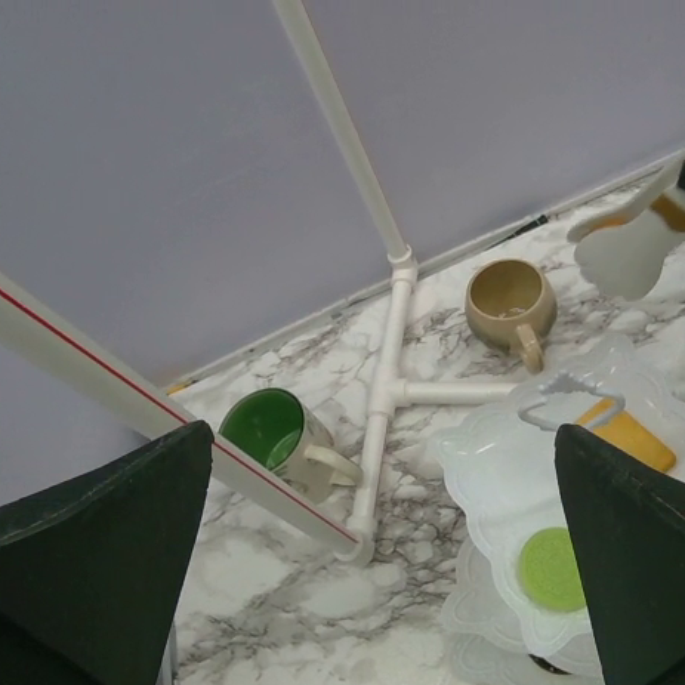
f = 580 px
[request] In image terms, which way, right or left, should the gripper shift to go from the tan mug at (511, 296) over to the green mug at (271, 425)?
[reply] left
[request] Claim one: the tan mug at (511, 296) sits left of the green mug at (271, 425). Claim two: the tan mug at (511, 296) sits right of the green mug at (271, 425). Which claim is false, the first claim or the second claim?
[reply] the first claim
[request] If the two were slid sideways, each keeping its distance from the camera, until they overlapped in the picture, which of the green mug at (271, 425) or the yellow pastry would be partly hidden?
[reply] the green mug
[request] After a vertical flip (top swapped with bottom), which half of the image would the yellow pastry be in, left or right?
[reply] right
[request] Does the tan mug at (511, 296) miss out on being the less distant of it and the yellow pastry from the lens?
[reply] yes
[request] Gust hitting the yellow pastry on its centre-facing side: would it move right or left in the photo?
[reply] right
